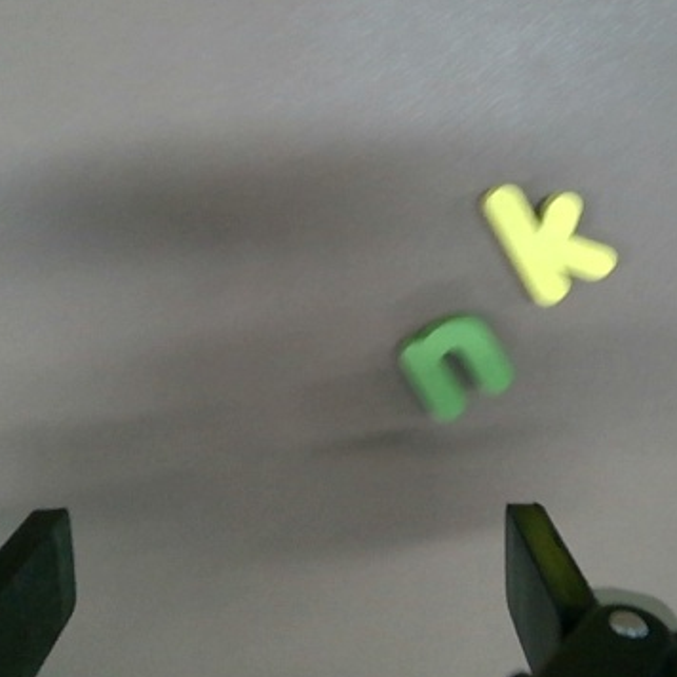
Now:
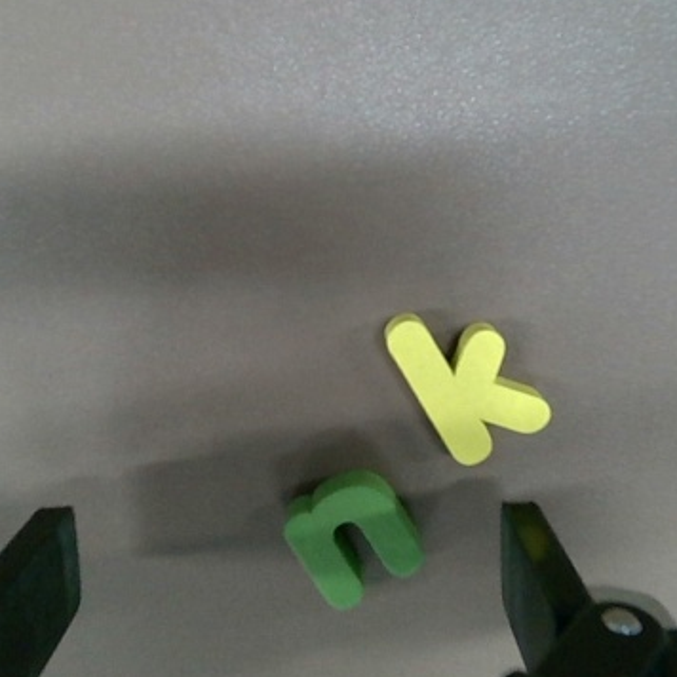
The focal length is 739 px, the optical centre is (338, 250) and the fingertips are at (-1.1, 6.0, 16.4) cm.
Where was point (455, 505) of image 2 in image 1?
[536, 339]
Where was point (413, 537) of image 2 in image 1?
[505, 359]
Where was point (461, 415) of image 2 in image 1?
[544, 264]
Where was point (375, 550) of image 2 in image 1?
[475, 368]
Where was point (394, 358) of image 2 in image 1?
[490, 221]
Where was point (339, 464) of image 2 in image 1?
[444, 306]
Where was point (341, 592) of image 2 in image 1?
[447, 404]
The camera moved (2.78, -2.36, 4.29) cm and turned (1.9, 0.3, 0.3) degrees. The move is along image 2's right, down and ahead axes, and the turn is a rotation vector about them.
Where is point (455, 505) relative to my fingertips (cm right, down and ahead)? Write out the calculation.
In image 1: (536, 339)
Lens distortion: small
With the camera's turn undone = (536, 339) rotated by (-1.9, -0.3, -0.3) degrees = (533, 363)
Shift in y = 363 - 505 = -142 px
Pixels from centre = 363 - 250 = 113 px
Depth = (focal length × move down - pixels from centre × move ahead) / shift = (739 × (-2.36) - 113 × 4.29) / (-142) = (-1744.04 - 484.77) / (-142) = -2228.81 / (-142) = 15.7 cm
Right of the camera = (x - centre x) × depth / focal length = (455 - 338) × 15.7 / 739 = 2.5 cm
Down from the camera = (y - centre y) × depth / focal length = (505 - 250) × 15.7 / 739 = 5.4 cm
From the fingertips = (right, down, depth) - fingertips = (2.5, 5.4, 15.7) - (-1.1, 6.0, 16.4) = (3.6, -0.6, -0.7) cm
Would closing now pinch that exact spot? maybe
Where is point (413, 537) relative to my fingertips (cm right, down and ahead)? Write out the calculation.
In image 1: (505, 359)
Lens distortion: small
With the camera's turn undone = (505, 359) rotated by (-1.9, -0.3, -0.3) degrees = (502, 383)
Shift in y = 383 - 537 = -154 px
Pixels from centre = 383 - 250 = 133 px
Depth = (focal length × move down - pixels from centre × move ahead) / shift = (739 × (-2.36) - 133 × 4.29) / (-154) = (-1744.04 - 570.57) / (-154) = -2314.61 / (-154) = 15.0 cm
Right of the camera = (x - centre x) × depth / focal length = (413 - 338) × 15.0 / 739 = 1.5 cm
Down from the camera = (y - centre y) × depth / focal length = (537 - 250) × 15.0 / 739 = 5.8 cm
From the fingertips = (right, down, depth) - fingertips = (1.5, 5.8, 15.0) - (-1.1, 6.0, 16.4) = (2.6, -0.2, -1.4) cm
Would closing now pinch that exact spot? maybe
